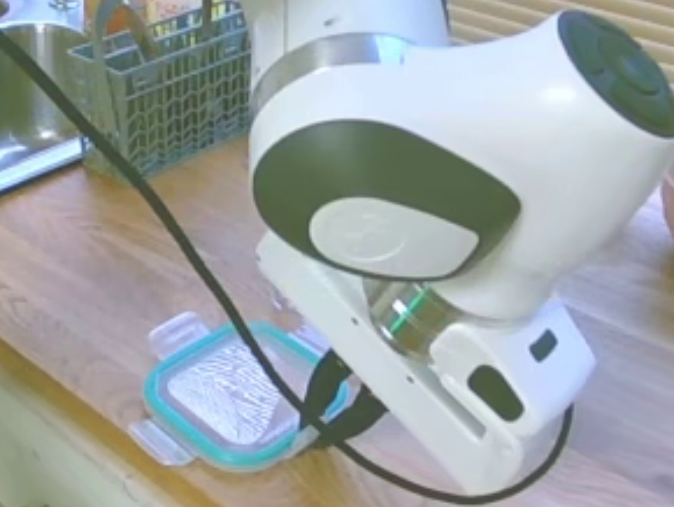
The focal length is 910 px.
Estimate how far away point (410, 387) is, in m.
0.504
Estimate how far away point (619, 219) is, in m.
0.381
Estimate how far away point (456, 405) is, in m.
0.487
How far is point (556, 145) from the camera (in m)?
0.354
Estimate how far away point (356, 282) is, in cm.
50.4
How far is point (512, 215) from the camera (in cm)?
36.5
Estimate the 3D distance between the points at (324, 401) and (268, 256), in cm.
10.3
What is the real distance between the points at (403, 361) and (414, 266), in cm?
13.9
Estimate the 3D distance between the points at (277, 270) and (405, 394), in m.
0.104
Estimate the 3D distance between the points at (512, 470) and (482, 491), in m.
0.035
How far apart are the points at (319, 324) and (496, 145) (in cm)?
21.6
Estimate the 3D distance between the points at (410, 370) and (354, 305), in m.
0.047
